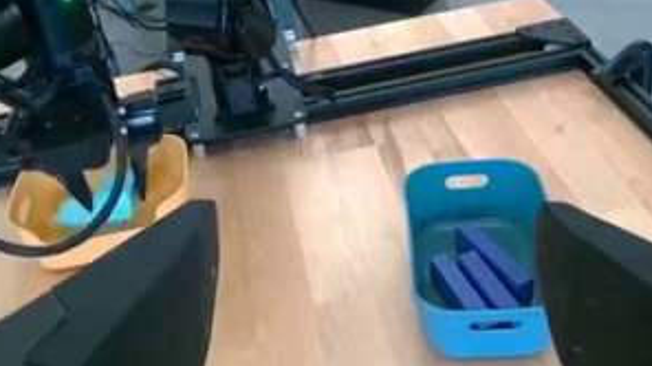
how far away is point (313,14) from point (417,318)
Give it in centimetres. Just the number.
231.4
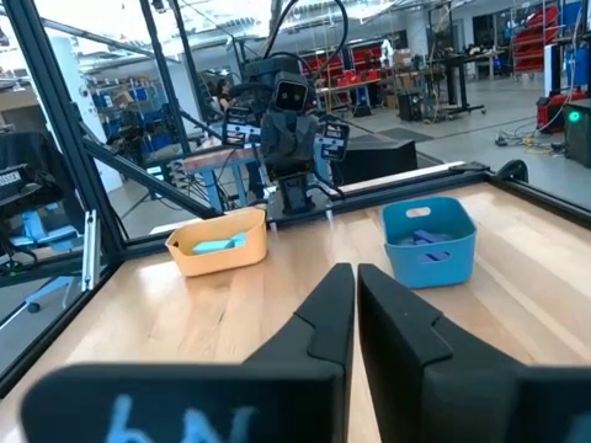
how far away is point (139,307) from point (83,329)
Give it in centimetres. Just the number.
7.4
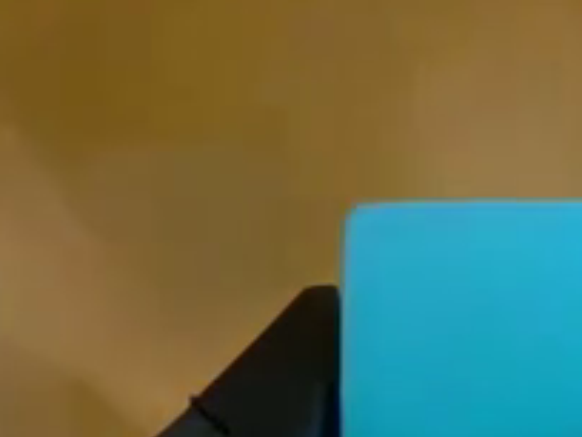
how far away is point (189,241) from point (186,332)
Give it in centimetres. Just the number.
1.7
